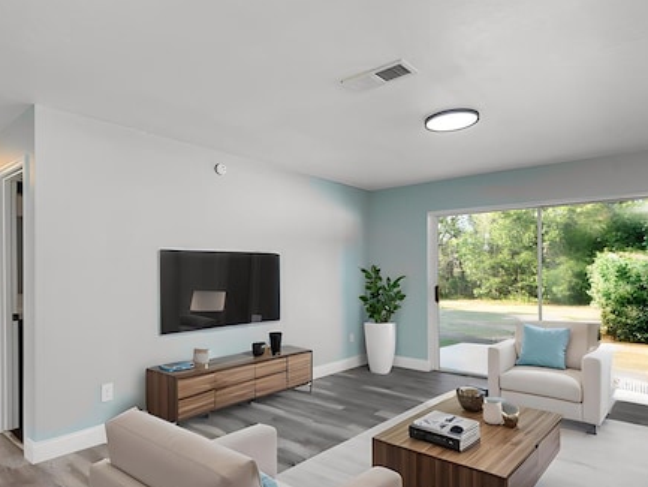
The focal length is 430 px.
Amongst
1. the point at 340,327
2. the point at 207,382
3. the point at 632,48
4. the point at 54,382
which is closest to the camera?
the point at 632,48

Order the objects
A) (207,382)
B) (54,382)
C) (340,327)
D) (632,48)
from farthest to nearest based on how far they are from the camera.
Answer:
(340,327)
(207,382)
(54,382)
(632,48)

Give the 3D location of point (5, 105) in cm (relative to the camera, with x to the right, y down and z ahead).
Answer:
(-226, -97, 301)

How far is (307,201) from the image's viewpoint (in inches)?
209

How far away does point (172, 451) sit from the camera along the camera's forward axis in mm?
1329

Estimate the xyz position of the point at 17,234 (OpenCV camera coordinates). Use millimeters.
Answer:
(-2624, -71, 3584)

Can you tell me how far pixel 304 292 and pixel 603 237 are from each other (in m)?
3.34

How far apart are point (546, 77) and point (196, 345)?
11.4 feet

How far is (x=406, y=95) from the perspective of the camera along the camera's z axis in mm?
2958

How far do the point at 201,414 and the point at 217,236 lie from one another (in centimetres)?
167

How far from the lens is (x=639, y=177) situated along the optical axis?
4.40 meters

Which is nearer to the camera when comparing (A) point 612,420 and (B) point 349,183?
(A) point 612,420

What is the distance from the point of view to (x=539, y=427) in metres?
2.58

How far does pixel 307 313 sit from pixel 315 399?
3.77ft

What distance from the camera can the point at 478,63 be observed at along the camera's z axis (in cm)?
253

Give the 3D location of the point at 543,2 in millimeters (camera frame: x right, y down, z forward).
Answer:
(963, -1054, 1980)

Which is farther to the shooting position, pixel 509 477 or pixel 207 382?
pixel 207 382

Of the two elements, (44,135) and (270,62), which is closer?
(270,62)

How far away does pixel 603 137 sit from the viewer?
155 inches

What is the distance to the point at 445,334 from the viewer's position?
5788 mm

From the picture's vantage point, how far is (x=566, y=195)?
4.80 meters

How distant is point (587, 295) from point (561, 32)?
136 inches

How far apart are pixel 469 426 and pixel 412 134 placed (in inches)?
94.8
